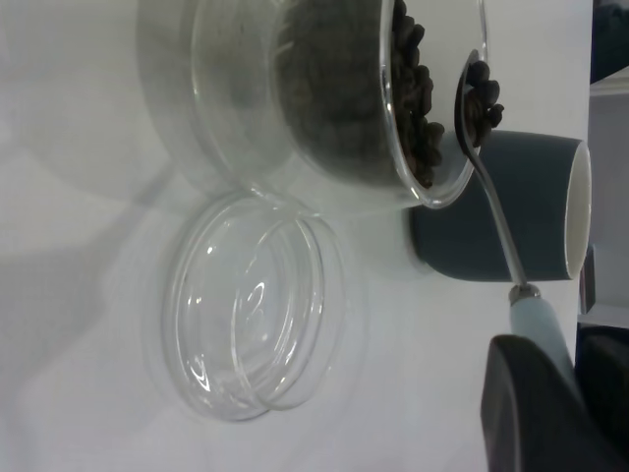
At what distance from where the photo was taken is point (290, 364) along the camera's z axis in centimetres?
27.4

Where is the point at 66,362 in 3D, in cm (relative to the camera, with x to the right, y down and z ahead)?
(-7.5, 3.5, 17.8)

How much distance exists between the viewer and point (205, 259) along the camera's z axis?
0.221 metres

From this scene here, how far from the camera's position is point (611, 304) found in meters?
1.767

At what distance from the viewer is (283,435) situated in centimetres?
27.5

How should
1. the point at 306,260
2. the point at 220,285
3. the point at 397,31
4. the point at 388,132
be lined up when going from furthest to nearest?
1. the point at 306,260
2. the point at 220,285
3. the point at 397,31
4. the point at 388,132

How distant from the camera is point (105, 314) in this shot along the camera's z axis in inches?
7.40

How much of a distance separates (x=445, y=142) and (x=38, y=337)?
148 millimetres

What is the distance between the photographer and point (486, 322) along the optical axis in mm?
515

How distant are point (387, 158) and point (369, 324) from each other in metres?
0.171

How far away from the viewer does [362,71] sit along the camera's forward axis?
17.1 centimetres

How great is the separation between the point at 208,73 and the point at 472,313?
331 mm

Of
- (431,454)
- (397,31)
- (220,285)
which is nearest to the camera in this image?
(397,31)

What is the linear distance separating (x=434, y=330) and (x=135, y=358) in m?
0.263

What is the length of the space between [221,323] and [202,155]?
0.064 meters

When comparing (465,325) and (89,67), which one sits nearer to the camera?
(89,67)

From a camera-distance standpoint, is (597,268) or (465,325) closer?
(465,325)

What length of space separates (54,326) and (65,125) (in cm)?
5.8

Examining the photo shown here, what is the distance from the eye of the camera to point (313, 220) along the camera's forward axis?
0.919 feet

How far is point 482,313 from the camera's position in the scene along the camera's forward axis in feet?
1.648

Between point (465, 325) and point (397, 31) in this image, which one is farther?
point (465, 325)

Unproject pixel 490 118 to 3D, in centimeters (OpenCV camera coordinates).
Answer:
(6.1, -4.5, 21.8)

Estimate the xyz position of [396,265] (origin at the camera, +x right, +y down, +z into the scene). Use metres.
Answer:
(0.045, 0.013, 0.359)
